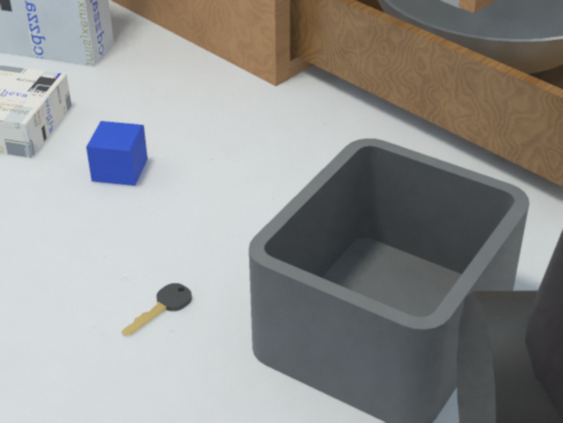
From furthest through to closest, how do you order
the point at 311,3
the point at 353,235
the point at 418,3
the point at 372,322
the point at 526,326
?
the point at 418,3
the point at 311,3
the point at 353,235
the point at 372,322
the point at 526,326

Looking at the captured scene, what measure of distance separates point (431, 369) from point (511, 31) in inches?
15.17

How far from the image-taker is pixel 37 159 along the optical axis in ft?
2.282

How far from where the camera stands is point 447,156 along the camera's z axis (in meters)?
0.694

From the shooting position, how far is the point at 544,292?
323mm

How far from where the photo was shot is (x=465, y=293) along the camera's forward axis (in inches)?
19.03

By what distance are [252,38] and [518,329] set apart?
45.5cm

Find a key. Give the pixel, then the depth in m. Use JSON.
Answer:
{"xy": [165, 300], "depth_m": 0.580}

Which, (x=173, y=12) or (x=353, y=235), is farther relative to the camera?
(x=173, y=12)

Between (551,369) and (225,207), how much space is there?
350mm

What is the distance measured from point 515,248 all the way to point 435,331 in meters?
0.097

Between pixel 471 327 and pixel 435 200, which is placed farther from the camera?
pixel 435 200

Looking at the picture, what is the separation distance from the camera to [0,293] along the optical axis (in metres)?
0.591

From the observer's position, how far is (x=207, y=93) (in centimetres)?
75.9

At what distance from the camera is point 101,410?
0.522 meters

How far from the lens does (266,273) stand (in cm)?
50.2

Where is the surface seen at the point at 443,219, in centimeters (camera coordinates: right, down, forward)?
(9.3, 0.5, 58.1)

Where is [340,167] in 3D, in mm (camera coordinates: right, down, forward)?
(33, -24, 564)
